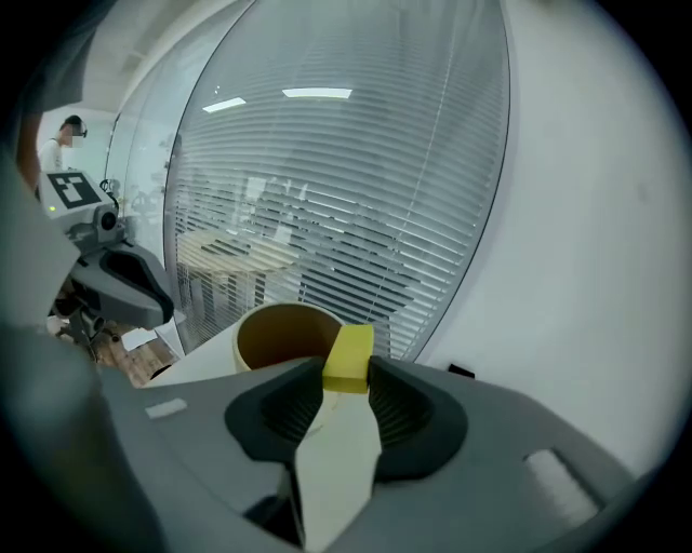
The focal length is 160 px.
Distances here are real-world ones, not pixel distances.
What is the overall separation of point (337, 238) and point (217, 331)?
66.2 cm

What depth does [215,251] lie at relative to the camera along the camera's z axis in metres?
0.463

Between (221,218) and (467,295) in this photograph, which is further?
(221,218)

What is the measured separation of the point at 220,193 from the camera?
1.315ft

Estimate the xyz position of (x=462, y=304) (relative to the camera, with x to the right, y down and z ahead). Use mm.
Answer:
(246, 61, 305)

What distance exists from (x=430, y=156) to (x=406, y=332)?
42.0 centimetres

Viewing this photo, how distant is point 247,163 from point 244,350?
1.546ft

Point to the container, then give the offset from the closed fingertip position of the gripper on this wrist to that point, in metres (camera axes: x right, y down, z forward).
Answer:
(260, 323), offset (-0.137, 0.026, 0.138)

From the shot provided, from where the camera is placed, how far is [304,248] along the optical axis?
39.7 cm

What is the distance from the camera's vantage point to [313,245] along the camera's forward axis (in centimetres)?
38.9

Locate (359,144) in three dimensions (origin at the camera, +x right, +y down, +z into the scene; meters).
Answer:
(0.027, -0.293, 0.304)

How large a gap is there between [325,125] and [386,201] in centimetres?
24.6

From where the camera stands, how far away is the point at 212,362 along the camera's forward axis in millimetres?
276

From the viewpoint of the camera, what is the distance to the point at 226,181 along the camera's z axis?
38.5 cm

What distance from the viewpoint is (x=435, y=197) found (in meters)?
0.301

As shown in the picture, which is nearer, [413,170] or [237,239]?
[413,170]

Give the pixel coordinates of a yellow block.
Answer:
(349,355)

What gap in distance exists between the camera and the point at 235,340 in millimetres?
168
